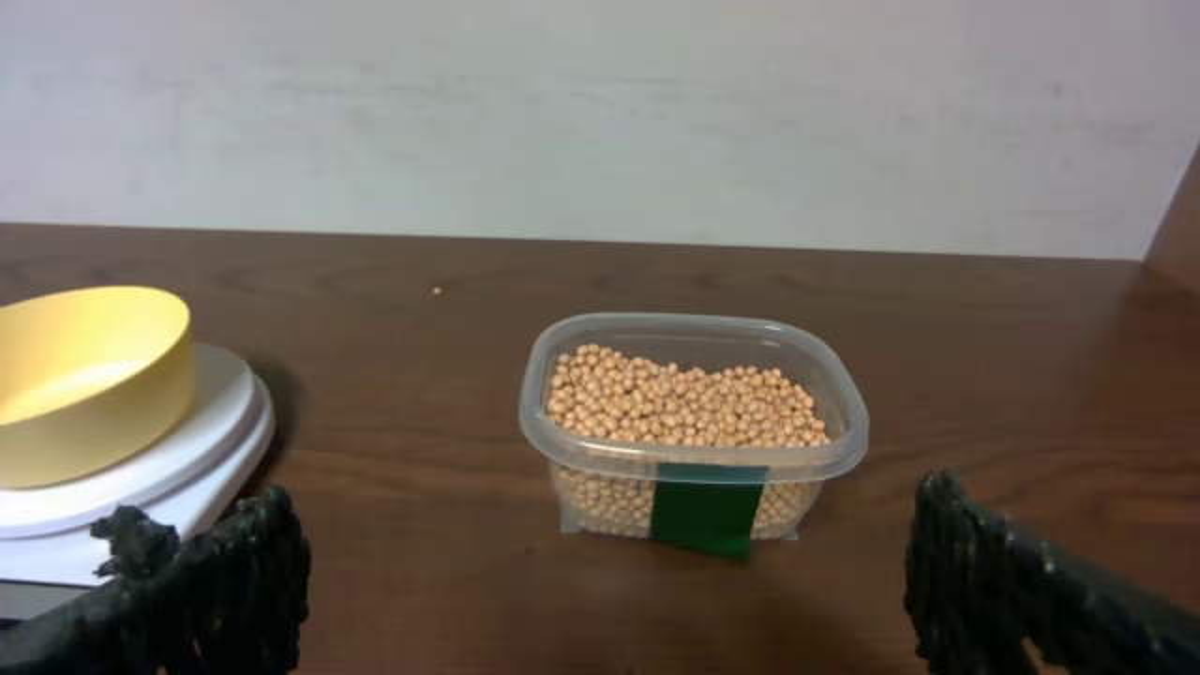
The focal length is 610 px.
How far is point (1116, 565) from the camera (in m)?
0.288
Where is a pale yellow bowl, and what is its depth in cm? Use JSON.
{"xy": [60, 329], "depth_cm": 31.9}
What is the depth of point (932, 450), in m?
0.356
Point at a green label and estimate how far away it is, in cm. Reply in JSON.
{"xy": [705, 495], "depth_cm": 26.6}
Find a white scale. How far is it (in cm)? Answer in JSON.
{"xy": [180, 479], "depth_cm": 28.7}
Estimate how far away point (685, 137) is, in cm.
57.3
